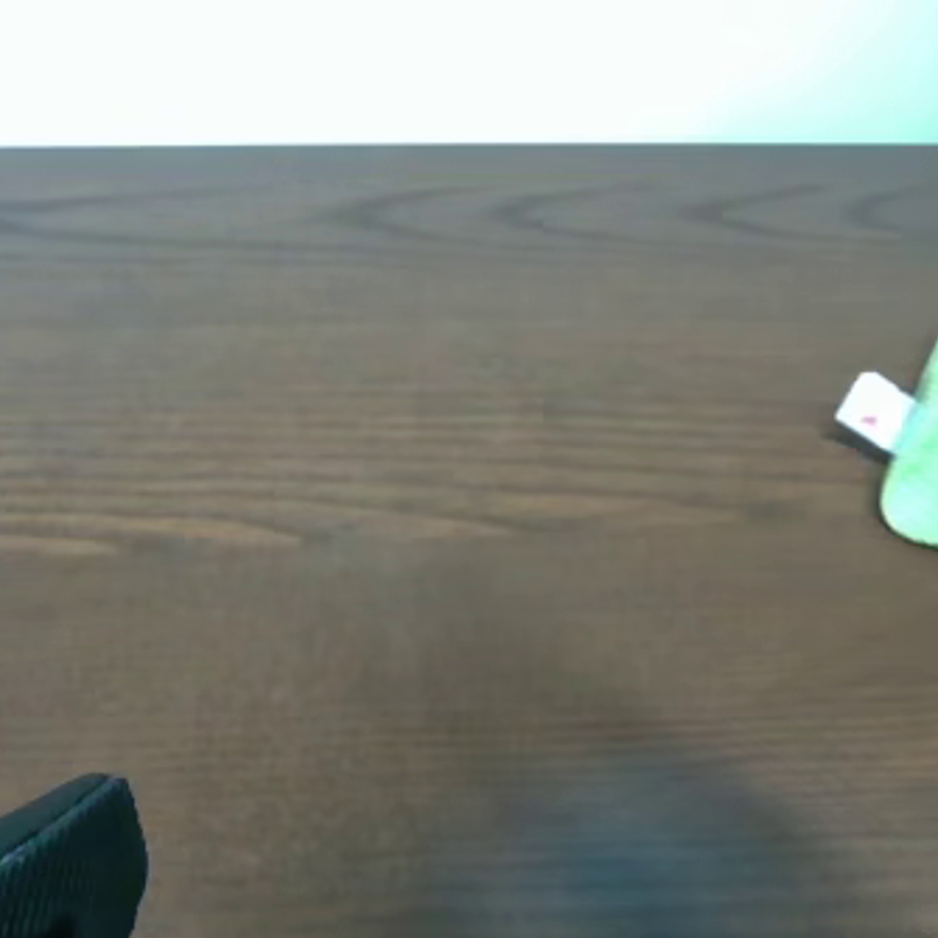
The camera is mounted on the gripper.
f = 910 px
Which image half, left or right, should the arm drop a lid in so it shares a side with the small white tag at column 875, row 404?
Right.

If an object at the centre and the small white tag at column 875, row 404 were listed from left to right, would the small white tag at column 875, row 404 be listed after or before the centre object?
After.

